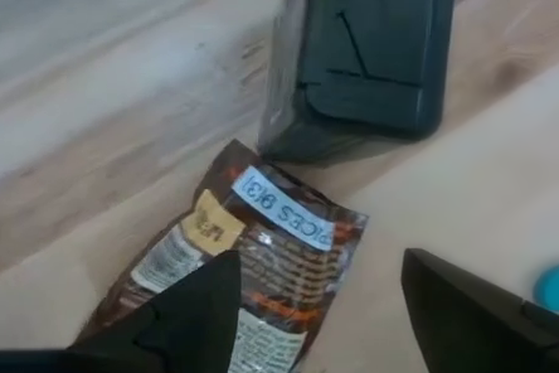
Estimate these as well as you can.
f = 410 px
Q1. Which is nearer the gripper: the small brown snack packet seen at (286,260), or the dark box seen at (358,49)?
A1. the small brown snack packet

